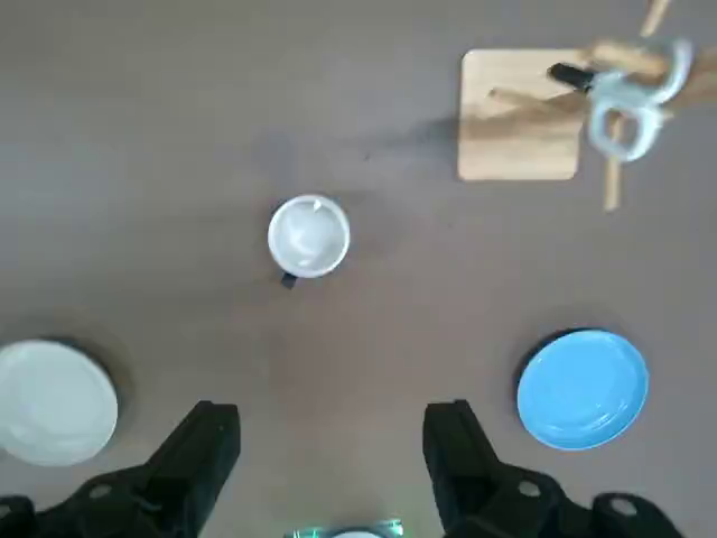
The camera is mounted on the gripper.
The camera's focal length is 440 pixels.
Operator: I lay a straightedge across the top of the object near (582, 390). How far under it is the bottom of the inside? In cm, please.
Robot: around 2 cm
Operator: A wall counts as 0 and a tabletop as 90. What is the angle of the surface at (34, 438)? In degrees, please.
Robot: around 81°
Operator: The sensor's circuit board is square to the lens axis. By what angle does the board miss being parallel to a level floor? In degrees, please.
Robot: around 14°
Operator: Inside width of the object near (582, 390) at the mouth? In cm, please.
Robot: around 18 cm
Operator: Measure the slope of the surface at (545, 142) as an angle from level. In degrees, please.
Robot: around 2°
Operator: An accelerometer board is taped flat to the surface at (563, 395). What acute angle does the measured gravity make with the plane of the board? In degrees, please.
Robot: around 90°
